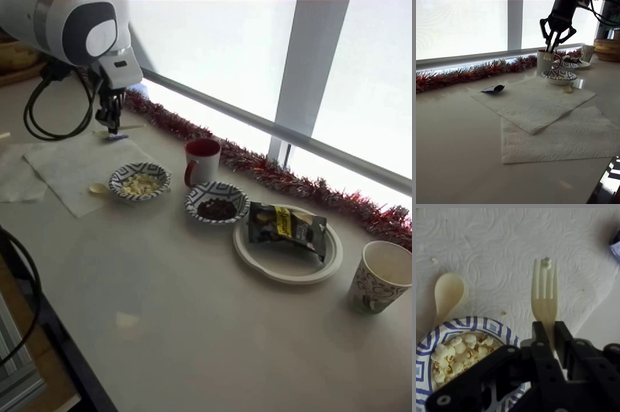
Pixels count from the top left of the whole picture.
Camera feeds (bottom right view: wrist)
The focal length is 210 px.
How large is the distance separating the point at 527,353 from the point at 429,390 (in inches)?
7.46

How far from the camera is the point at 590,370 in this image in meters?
0.098

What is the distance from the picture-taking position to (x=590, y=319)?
337 mm

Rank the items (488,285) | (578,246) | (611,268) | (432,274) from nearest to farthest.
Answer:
(432,274)
(488,285)
(578,246)
(611,268)

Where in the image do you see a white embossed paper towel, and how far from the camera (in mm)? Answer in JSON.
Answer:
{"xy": [499, 265], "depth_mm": 283}

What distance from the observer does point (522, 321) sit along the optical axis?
0.304 metres

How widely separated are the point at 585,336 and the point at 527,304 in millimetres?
113

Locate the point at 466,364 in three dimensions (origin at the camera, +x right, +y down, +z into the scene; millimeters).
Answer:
(-70, 74, 278)

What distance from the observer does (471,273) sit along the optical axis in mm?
274

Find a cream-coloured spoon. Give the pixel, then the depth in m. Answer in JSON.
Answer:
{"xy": [449, 288], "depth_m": 0.263}

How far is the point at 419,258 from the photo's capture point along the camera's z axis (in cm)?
25.4

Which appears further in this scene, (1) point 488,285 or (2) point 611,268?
(2) point 611,268

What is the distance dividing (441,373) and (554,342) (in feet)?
0.553

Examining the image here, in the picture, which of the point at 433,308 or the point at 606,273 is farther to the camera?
the point at 606,273

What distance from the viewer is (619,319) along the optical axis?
35.3cm

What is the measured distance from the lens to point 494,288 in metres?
0.285

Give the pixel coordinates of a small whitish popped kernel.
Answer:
(547,262)

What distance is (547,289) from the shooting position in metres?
0.178

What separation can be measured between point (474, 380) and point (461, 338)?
185 millimetres

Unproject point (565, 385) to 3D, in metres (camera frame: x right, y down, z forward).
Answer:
(0.020, 0.031, 0.087)
